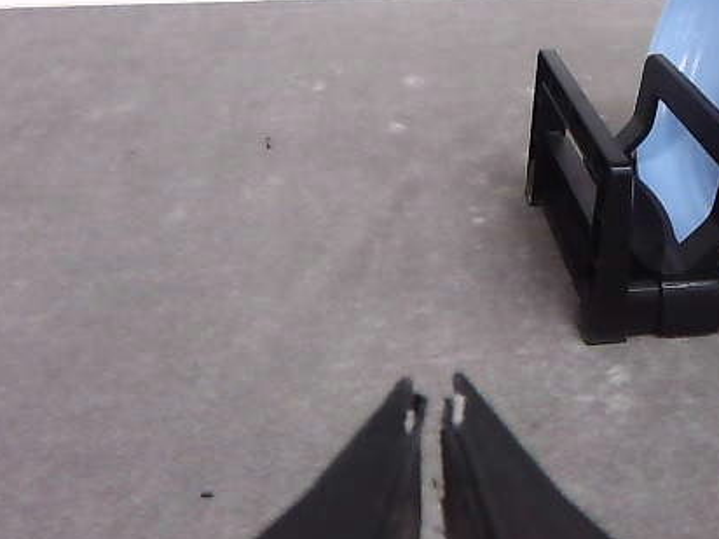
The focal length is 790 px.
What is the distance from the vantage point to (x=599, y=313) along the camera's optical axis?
305 millimetres

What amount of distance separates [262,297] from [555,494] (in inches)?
10.42

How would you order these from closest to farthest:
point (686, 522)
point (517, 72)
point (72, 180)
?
point (686, 522)
point (72, 180)
point (517, 72)

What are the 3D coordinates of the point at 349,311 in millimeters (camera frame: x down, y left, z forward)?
(17, 4, 335)

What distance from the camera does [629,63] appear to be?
0.552 m

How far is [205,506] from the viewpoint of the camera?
10.25 inches

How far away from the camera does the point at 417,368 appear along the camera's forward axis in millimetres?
305

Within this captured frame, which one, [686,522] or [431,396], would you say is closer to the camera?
[431,396]

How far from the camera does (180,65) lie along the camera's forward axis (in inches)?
22.70

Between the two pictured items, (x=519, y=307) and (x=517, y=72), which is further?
(x=517, y=72)

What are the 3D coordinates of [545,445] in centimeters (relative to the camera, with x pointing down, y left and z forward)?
(6.0, -6.3, 27.1)

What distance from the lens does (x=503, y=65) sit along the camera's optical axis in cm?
55.6

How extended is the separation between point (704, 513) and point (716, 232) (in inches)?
4.25

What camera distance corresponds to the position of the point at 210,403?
29.7 centimetres

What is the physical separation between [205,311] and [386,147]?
168mm

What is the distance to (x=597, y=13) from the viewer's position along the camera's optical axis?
2.132 ft

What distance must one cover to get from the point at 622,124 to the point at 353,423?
287mm

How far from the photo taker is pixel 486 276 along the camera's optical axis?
351 millimetres

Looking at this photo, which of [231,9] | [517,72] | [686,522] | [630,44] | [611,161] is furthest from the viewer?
[231,9]

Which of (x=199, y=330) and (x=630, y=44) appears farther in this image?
(x=630, y=44)

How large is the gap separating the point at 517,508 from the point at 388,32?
0.582 meters

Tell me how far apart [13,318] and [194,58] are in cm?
30.2

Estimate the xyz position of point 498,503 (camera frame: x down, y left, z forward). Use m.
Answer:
(0.025, -0.015, 0.088)
